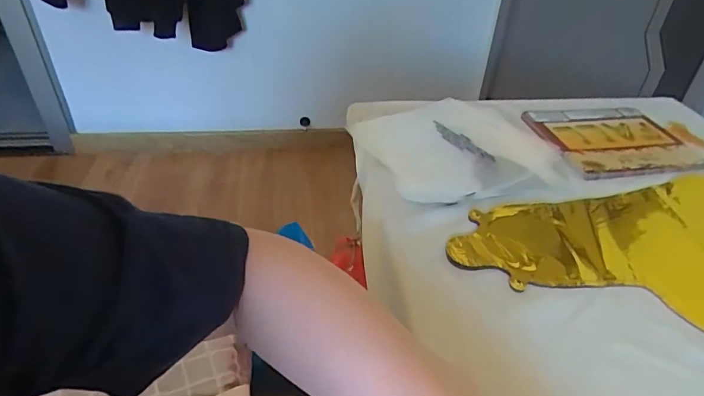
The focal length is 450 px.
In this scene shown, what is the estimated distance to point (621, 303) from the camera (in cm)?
39.1

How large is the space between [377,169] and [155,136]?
1741 mm

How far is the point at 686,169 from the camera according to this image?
1.884 ft

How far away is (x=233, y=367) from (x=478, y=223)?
0.466 meters

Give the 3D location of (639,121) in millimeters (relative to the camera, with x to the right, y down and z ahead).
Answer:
(439, -116, 668)

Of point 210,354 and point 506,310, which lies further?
point 210,354

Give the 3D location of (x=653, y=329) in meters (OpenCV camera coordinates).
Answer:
(0.251, 0.110, 0.365)

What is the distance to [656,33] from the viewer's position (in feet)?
3.549

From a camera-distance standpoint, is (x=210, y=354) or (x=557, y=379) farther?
(x=210, y=354)

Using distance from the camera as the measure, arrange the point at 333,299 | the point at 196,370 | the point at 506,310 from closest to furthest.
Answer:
the point at 333,299 → the point at 506,310 → the point at 196,370

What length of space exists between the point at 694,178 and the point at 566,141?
0.160 m

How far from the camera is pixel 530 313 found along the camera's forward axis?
1.226 feet

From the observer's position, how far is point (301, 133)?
195.6 cm

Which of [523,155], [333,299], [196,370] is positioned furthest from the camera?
[196,370]

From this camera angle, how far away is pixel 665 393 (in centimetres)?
32.2

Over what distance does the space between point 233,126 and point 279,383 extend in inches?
66.35

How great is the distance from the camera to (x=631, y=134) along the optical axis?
0.641m

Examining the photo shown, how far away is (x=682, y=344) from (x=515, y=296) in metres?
0.133

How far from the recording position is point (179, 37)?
56.28 inches

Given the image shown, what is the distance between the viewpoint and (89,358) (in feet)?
0.894

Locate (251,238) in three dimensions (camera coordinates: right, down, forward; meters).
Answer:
(-0.078, 0.031, 0.355)

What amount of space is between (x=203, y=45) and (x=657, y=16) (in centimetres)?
141.7

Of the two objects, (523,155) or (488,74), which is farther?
(488,74)
